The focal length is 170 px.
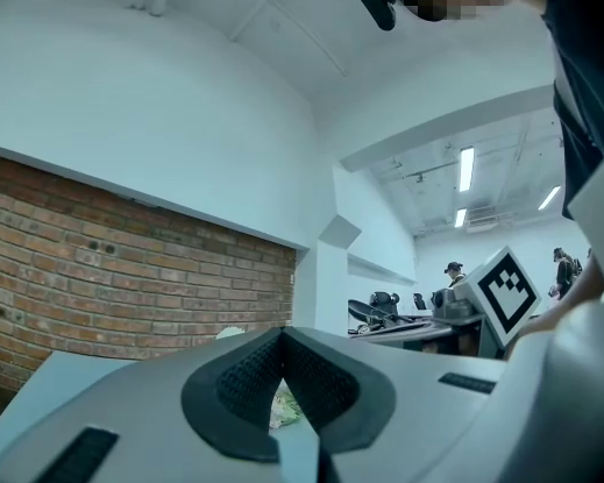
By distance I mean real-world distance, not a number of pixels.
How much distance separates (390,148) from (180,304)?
167.6 centimetres

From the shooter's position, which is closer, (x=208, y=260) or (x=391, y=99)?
(x=208, y=260)

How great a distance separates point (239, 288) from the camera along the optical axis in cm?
88.9

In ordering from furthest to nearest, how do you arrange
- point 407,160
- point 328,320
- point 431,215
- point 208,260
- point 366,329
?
point 431,215 → point 407,160 → point 366,329 → point 328,320 → point 208,260

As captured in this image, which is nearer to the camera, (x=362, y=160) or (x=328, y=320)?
(x=328, y=320)

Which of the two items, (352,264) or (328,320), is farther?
(352,264)

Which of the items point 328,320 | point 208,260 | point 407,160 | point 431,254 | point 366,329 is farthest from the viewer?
point 431,254

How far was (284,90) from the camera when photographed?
4.490 feet

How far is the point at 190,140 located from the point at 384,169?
285.9 cm

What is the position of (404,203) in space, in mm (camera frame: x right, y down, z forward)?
(2195, -807, 3521)

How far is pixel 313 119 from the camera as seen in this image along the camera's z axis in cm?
165.5

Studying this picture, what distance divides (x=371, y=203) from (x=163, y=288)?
8.220 feet

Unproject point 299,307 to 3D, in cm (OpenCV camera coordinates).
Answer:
(-1.0, 43.9, 112.6)

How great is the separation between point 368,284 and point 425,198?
2.479 meters

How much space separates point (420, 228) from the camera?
442.9cm

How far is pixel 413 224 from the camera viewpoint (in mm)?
4311

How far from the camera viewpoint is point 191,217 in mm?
747

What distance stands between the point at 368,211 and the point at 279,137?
59.39 inches

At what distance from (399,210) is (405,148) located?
2.944 m

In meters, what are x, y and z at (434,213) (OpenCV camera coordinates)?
(3.234, -0.664, 3.818)

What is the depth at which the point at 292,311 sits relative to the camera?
3.784 ft

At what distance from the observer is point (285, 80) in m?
1.438

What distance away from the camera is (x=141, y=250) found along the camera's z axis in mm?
554
